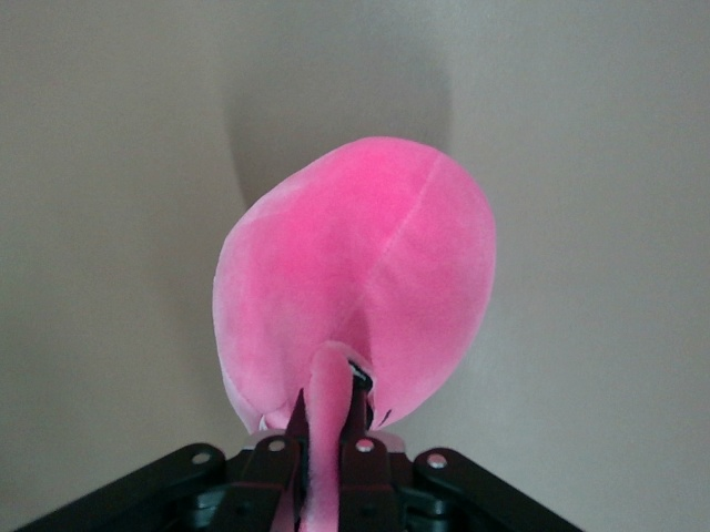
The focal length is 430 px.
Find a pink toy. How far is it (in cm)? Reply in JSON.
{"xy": [361, 263], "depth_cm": 16.8}
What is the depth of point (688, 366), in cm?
33.3
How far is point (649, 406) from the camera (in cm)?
35.3
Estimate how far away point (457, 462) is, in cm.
11.1
